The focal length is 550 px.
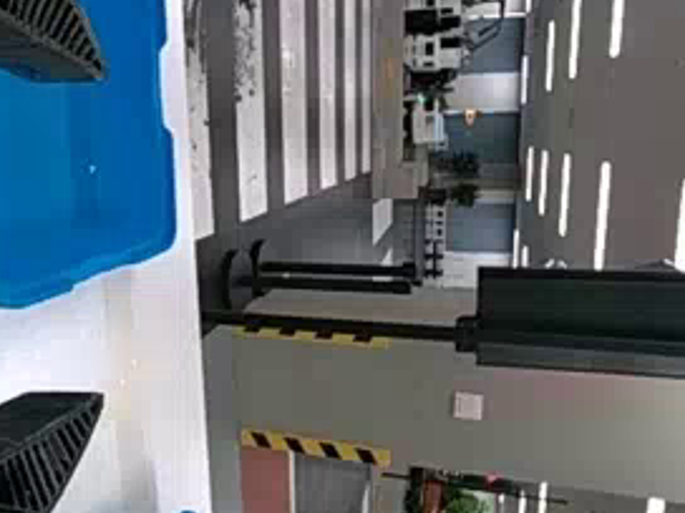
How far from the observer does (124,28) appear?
495 mm

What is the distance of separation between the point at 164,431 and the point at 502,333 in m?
1.277

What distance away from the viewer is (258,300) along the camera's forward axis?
2.985 metres

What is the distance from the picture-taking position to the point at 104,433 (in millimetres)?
564

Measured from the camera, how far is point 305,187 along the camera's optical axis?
3.978 m

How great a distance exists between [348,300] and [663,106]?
10.968 ft

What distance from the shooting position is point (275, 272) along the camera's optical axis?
3.090m

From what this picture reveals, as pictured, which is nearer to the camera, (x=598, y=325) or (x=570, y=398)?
(x=598, y=325)

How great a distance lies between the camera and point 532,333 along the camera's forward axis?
1728 millimetres

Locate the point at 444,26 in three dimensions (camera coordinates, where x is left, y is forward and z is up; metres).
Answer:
(-1.664, 8.942, 3.795)

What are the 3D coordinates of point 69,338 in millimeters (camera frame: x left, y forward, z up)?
(260, 502, -78)

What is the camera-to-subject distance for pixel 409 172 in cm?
729.7

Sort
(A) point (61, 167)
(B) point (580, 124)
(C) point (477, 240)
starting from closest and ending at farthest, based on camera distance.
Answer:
(A) point (61, 167), (B) point (580, 124), (C) point (477, 240)

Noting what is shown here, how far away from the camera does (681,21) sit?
13.881ft

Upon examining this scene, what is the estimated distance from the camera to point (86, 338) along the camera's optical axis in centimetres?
52.9

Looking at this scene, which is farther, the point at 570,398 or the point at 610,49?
the point at 610,49

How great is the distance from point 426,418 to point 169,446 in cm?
209.1

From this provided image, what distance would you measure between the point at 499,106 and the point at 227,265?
28.583 ft

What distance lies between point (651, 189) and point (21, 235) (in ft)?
17.162

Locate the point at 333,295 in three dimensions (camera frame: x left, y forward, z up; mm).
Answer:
(55, 3065, -217)

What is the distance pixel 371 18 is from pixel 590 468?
5.386 meters

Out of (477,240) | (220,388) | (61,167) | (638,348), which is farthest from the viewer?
(477,240)

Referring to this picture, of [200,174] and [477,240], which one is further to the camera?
[477,240]
